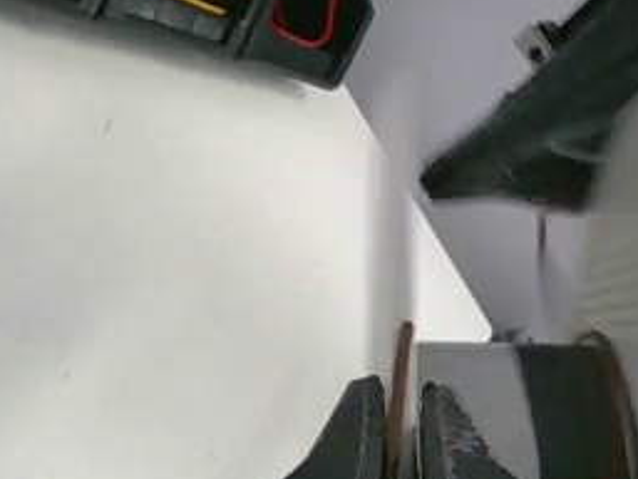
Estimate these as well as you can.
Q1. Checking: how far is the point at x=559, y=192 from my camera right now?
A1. 11.8 inches

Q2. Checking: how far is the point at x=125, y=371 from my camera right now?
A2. 20.4 inches

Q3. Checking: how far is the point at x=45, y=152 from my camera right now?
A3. 20.9 inches

